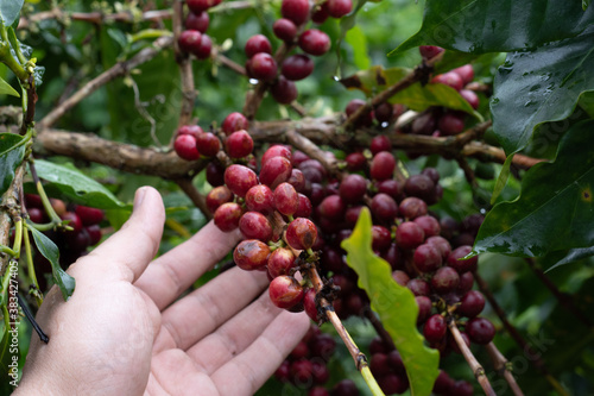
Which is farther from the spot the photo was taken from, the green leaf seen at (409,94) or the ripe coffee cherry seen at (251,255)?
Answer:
The green leaf, I'd say.
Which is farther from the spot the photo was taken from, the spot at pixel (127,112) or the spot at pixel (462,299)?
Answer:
The spot at pixel (127,112), I'd say.
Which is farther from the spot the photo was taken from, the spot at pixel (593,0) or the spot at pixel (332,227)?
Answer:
The spot at pixel (332,227), I'd say.
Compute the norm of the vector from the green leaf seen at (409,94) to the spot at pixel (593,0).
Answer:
About 10.9 centimeters, straight-line.
